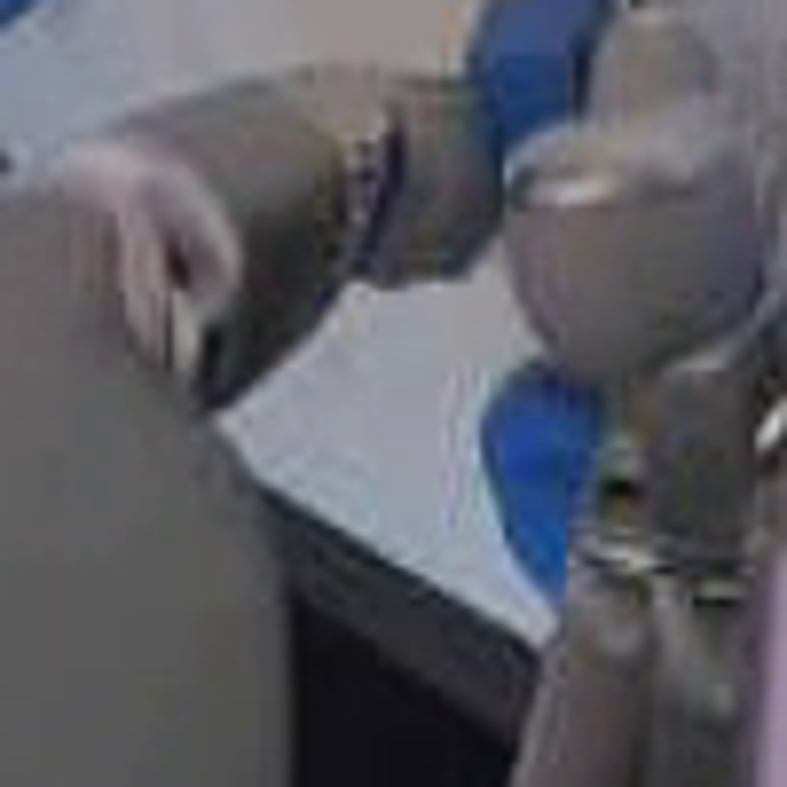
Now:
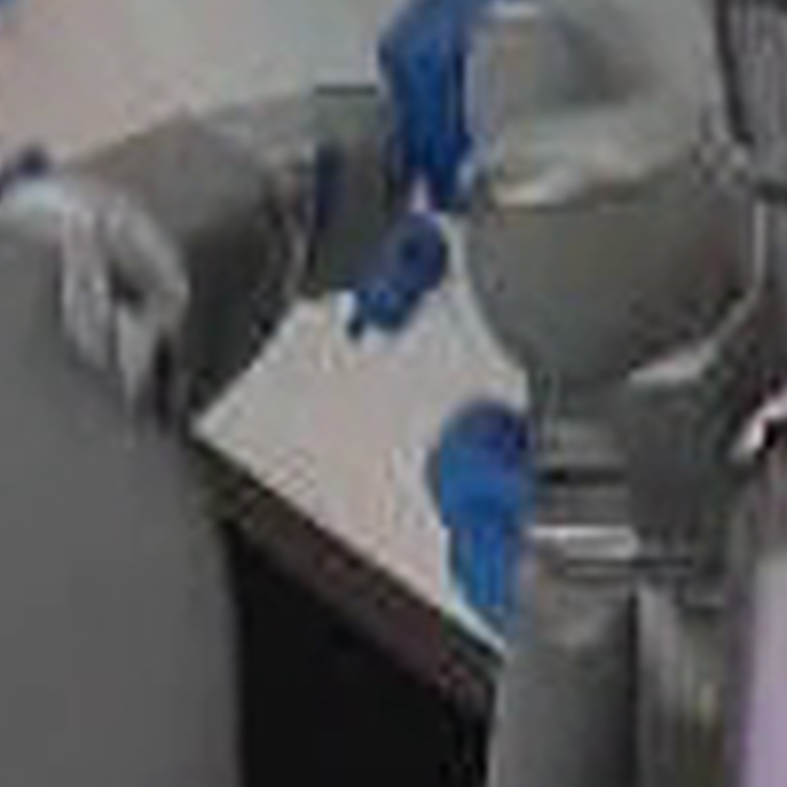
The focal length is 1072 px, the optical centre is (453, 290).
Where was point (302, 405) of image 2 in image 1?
[348, 395]
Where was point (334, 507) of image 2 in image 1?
[368, 513]
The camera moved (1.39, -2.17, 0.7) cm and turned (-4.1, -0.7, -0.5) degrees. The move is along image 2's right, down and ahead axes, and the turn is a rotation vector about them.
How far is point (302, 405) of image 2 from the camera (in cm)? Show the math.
In image 1: (348, 395)
Lens distortion: too large to triangulate
Estimated depth ≈ 29.4 cm
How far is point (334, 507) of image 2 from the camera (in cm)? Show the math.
In image 1: (368, 513)
Lens distortion: too large to triangulate
Estimated depth ≈ 32.5 cm
